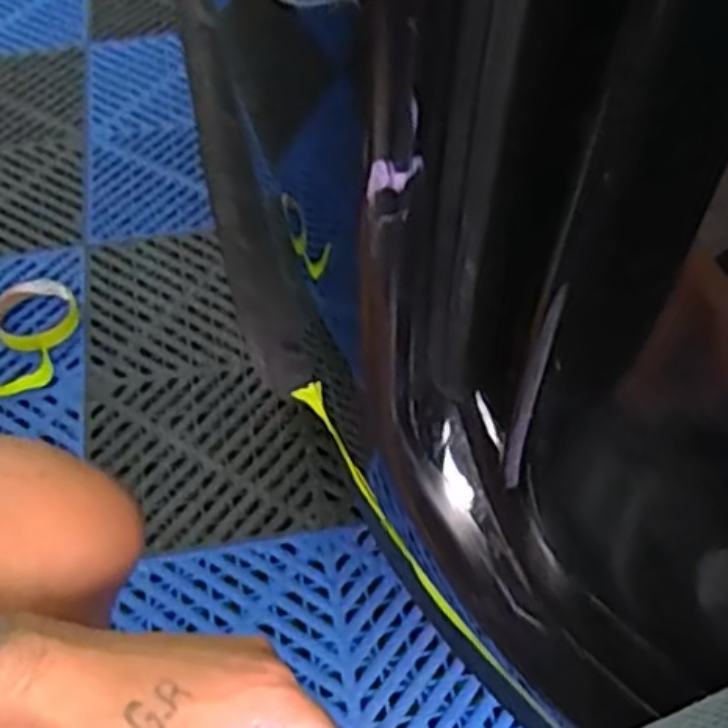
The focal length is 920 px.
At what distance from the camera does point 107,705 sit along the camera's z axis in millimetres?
322

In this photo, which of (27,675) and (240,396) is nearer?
(27,675)

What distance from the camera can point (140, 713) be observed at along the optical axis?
0.321 metres

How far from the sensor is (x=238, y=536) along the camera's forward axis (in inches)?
29.86

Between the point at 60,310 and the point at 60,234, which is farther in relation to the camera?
the point at 60,234

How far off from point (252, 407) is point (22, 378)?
8.85 inches

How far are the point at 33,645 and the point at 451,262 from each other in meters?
0.211

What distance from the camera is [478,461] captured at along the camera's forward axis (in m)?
0.295

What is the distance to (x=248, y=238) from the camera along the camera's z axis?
48.0cm

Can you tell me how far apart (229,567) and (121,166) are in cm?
57.6

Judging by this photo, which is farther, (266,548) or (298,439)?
(298,439)

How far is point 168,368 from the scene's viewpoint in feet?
2.919

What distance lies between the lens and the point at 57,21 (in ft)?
4.541

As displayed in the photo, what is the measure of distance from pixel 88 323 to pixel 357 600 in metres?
0.422

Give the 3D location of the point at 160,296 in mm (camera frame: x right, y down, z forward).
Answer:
(-209, -64, 963)

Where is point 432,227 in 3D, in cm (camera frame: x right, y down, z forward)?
(1.7, -3.3, 23.8)

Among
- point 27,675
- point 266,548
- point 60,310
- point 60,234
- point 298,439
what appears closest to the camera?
point 27,675

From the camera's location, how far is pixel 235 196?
46.7 centimetres

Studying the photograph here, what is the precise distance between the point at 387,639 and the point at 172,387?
1.085 feet

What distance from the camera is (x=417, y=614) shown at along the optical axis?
0.699 meters

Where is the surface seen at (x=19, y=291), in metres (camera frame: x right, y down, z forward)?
(-0.356, -0.069, 0.971)

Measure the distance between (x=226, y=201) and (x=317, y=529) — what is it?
14.35 inches

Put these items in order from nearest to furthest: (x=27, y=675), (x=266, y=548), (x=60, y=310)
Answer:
(x=27, y=675)
(x=266, y=548)
(x=60, y=310)
